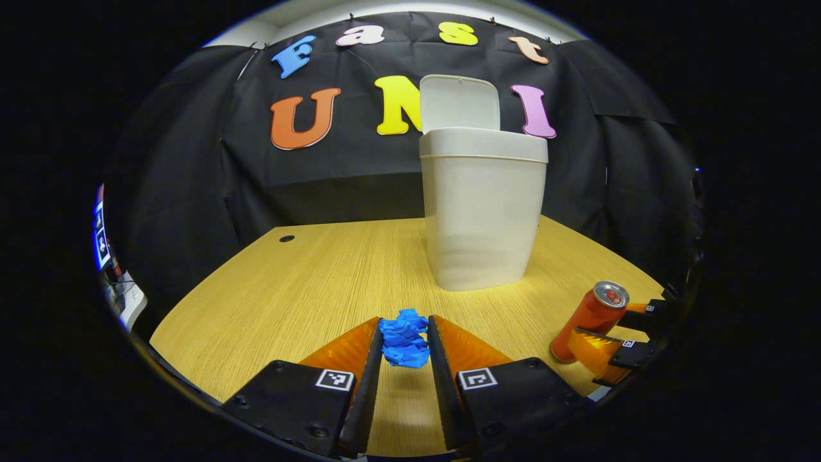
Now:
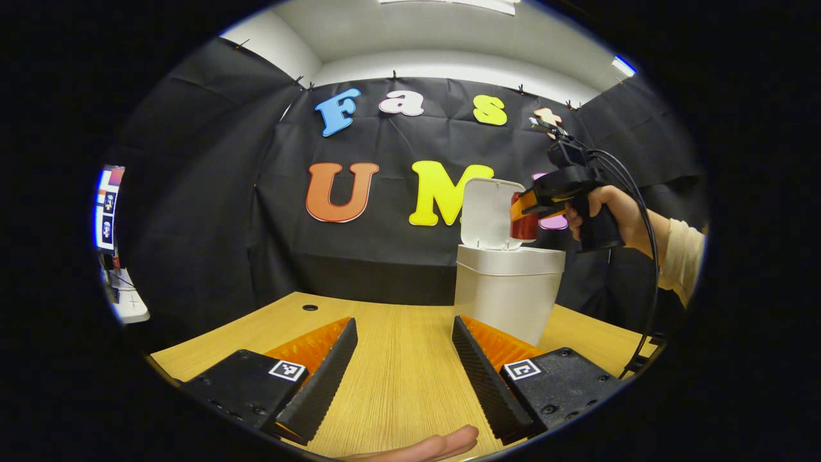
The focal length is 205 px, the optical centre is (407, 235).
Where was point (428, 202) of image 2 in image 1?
[395, 112]
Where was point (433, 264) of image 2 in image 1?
[406, 171]
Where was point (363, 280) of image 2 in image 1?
[338, 201]
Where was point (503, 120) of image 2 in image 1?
[473, 42]
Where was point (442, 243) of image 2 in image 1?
[414, 149]
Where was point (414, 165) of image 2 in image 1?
[377, 81]
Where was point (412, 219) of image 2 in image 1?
[380, 130]
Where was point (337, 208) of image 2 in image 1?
[302, 134]
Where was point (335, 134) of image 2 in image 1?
[293, 73]
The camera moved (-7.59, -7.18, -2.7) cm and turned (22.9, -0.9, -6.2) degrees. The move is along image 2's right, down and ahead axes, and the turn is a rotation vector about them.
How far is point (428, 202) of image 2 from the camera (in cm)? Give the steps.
Same point in image 1: (395, 112)
Lens distortion: too large to triangulate
Depth by eye ~ 81.9 cm
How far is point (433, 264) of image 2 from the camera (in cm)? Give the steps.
Same point in image 1: (406, 171)
Lens distortion: too large to triangulate
Depth by eye ~ 78.0 cm
